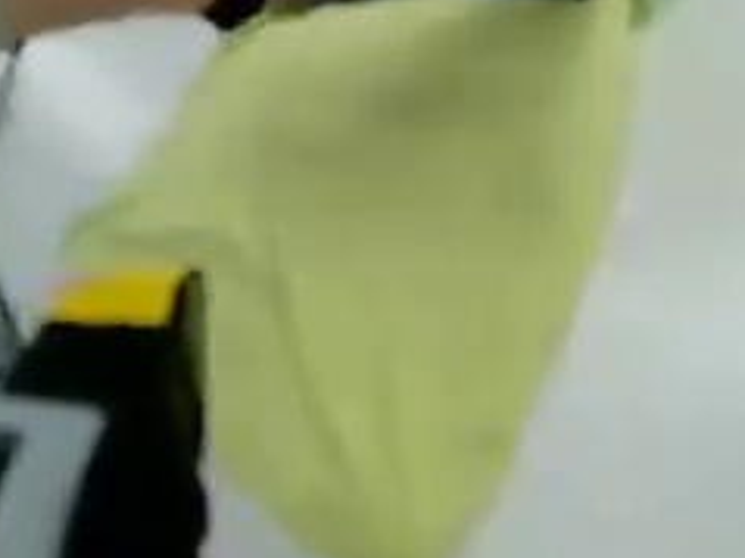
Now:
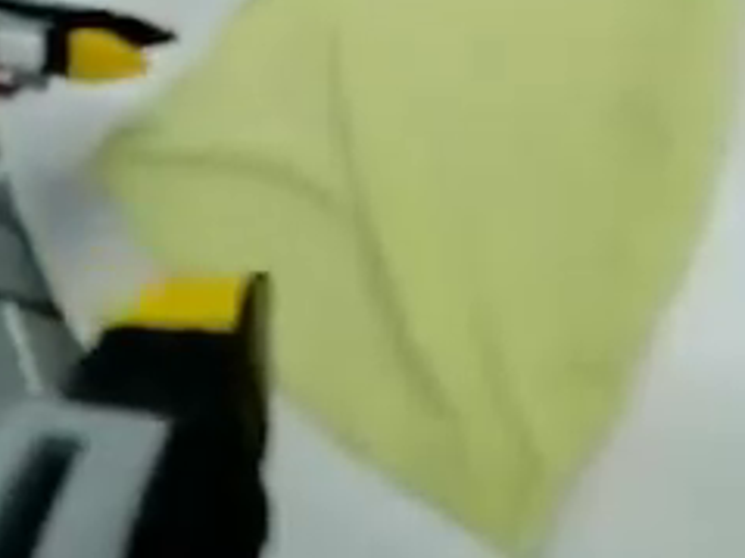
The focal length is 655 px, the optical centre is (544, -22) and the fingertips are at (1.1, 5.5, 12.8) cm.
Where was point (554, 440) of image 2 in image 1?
[445, 498]
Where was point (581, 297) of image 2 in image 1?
[468, 360]
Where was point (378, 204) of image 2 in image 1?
[294, 277]
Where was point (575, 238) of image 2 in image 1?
[464, 301]
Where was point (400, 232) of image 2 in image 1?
[311, 302]
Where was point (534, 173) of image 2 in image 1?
[429, 238]
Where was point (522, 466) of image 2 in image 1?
[416, 523]
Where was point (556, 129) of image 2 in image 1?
[450, 192]
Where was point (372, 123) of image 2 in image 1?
[292, 196]
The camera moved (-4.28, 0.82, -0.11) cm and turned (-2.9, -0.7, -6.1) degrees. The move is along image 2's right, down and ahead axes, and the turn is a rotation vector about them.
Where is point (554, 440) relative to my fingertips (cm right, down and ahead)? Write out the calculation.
Match in image 1: (445, 498)
Lens distortion: too large to triangulate
Depth ≈ 13.7 cm
Right of the camera ≈ 0.3 cm
Down from the camera ≈ 11.8 cm
From the fingertips = (right, down, depth) - fingertips = (0.3, 11.8, 13.7) - (1.1, 5.5, 12.8) = (-0.8, 6.3, 0.9) cm
Between the fingers? no
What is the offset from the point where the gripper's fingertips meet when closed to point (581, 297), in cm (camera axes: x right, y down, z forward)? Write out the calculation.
Match in image 1: (468, 360)
Lens distortion: too large to triangulate
Depth ≈ 17.2 cm
Right of the camera ≈ 1.1 cm
Down from the camera ≈ 9.2 cm
From the fingertips = (right, down, depth) - fingertips = (1.1, 9.2, 17.2) - (1.1, 5.5, 12.8) = (0.0, 3.7, 4.4) cm
Between the fingers? no
